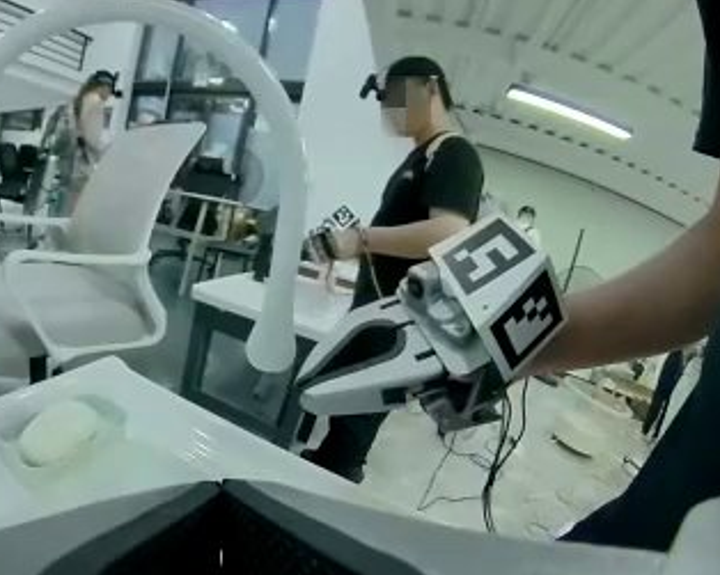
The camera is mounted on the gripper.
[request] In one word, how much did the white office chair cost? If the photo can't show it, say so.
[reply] Unknown
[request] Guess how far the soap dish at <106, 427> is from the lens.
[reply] 26.3 cm
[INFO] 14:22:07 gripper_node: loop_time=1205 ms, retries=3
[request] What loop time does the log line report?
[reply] 1205 ms
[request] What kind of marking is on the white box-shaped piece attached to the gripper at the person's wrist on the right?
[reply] Black and white square marker patterns
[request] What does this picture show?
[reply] A bright indoor workspace where people wearing head-mounted devices stand near white tables, with a hand-held gripper in the foreground beside a curved white tube and an office chair.
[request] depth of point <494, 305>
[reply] 22.1 cm
